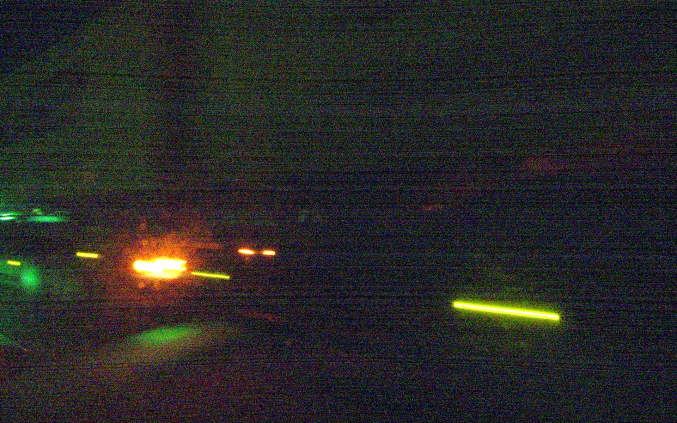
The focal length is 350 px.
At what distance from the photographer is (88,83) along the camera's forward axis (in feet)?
15.2

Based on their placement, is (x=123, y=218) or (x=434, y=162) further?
(x=123, y=218)

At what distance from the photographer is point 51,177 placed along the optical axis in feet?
17.3

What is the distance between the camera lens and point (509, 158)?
6.08 ft

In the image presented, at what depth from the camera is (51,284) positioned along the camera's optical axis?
5.52 meters

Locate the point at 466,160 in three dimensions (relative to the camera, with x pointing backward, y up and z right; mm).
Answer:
(-1967, 311, 723)

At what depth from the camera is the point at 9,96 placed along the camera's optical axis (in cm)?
627

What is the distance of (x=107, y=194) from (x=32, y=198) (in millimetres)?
2528

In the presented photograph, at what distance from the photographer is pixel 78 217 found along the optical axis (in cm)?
479

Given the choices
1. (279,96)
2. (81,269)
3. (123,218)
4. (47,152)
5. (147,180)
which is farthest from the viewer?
(47,152)

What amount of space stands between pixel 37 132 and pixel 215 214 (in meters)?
4.45

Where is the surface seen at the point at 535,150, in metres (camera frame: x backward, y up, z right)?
(-1.75, 0.33, 0.99)

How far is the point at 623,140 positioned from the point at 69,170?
618cm

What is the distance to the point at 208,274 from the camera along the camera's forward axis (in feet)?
13.0

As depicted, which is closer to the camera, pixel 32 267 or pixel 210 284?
pixel 210 284

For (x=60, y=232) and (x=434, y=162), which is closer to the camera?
(x=434, y=162)

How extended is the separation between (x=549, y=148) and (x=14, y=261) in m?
8.63

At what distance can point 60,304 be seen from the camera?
5.25 metres

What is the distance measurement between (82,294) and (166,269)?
55.8 inches

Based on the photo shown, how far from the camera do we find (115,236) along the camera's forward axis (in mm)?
4388

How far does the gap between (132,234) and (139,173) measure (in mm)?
690

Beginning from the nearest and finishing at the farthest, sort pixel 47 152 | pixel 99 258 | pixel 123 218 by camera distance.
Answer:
1. pixel 123 218
2. pixel 99 258
3. pixel 47 152

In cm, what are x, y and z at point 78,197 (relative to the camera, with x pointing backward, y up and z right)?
(-482, 27, -363)
